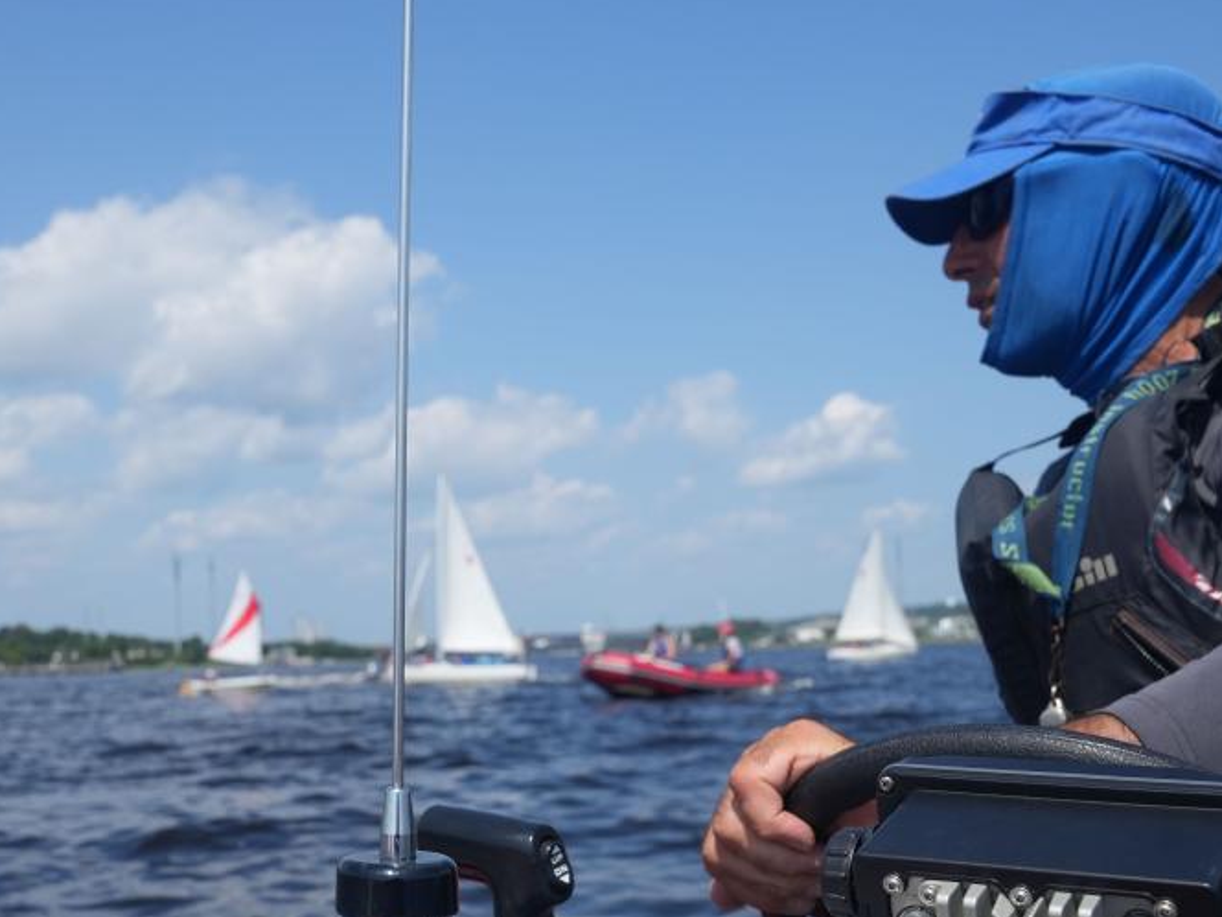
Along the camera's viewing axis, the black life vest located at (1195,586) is 4.1 ft out.
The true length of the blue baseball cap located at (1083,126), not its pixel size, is 1.0 ft.
